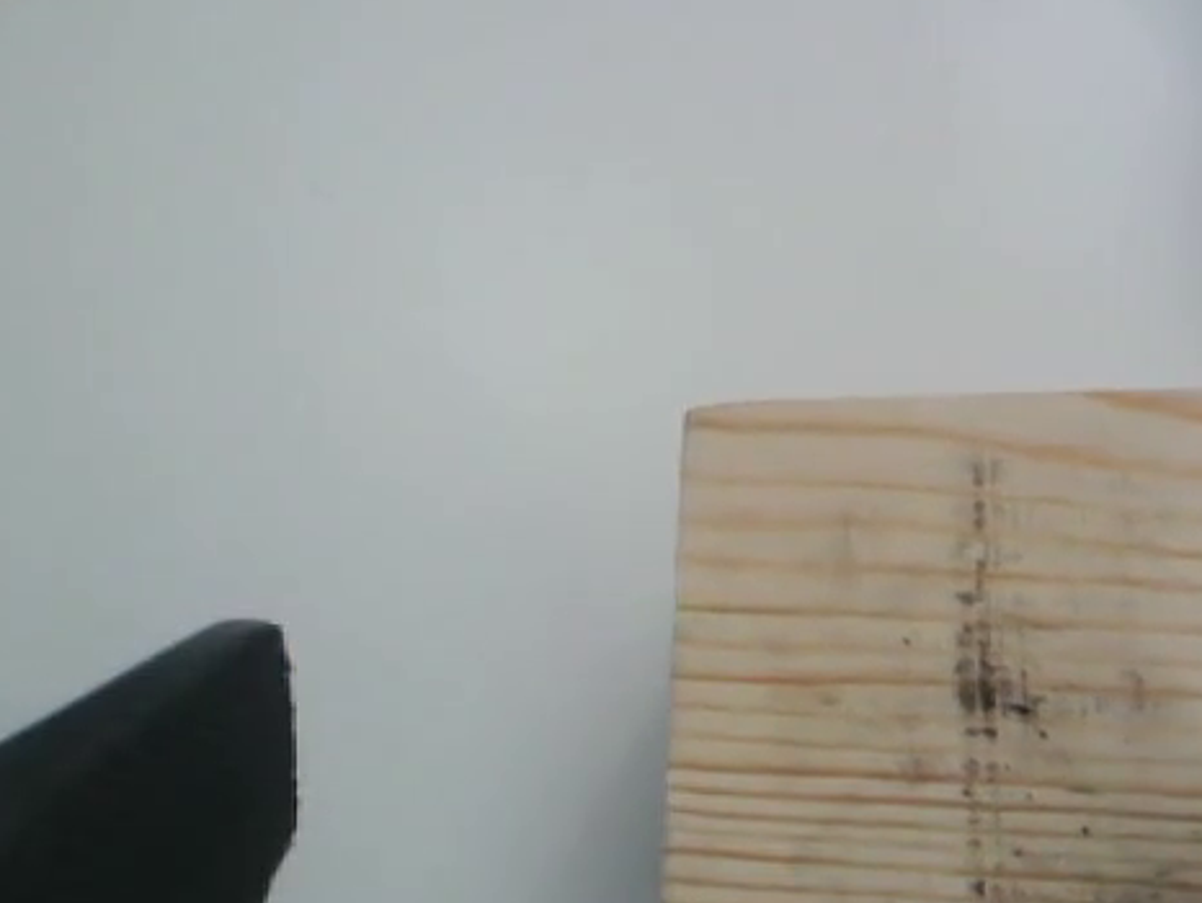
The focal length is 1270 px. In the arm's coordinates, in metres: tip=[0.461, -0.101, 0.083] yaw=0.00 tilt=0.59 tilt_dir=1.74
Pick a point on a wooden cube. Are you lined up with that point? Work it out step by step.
Wooden cube: pixel (1002, 607)
Where the gripper would land: (833, 745)
Gap right in the picture ≈ 0.020 m
Gap up in the picture ≈ 0.016 m
Picture right, in the arm's axes = (cos(yaw), sin(yaw)) = (cos(0.00), sin(0.00)) = (1.000, 0.000)
Picture up, in the arm's axes = (-sin(yaw), cos(yaw)) = (0.000, 1.000)
Move = gap right * picture right + gap up * picture up = 0.020 * (1.000, 0.000) + 0.016 * (0.000, 1.000) = (0.020, 0.016) m
Goal = tip + move = (0.461, -0.101) + (0.020, 0.016) = (0.481, -0.085) m
Distance to move = sqrt(0.020^2 + 0.016^2) = 0.026 m
Lined up (within 0.02 m)? 0.026 >= 0.02, so no
